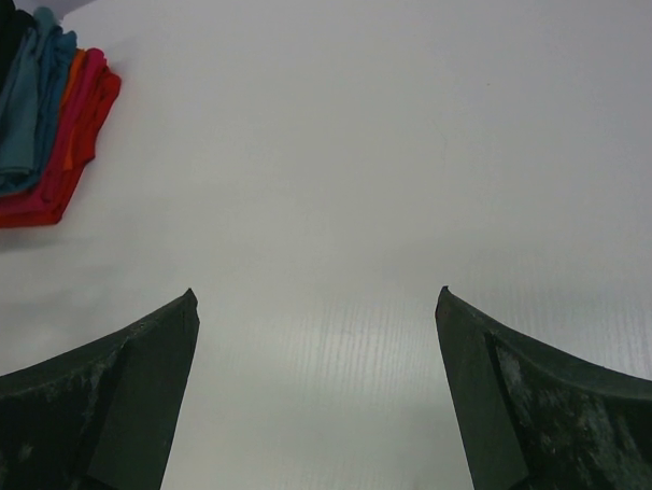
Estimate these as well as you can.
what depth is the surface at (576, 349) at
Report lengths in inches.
8.5
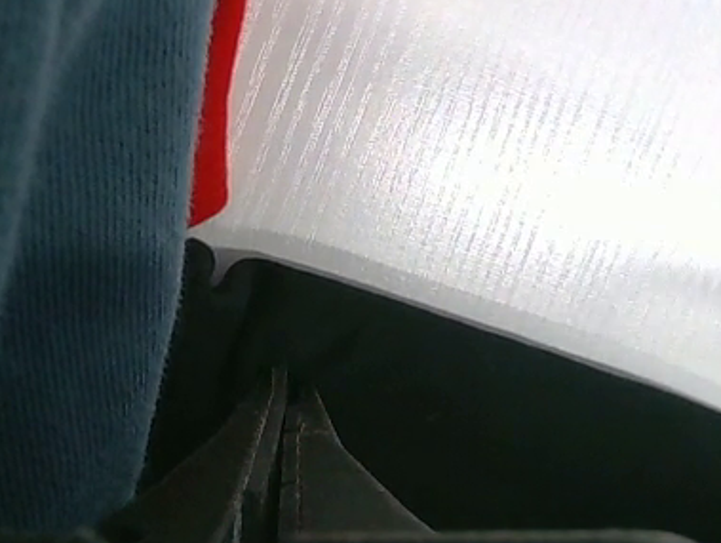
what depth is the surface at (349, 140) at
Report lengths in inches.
5.8
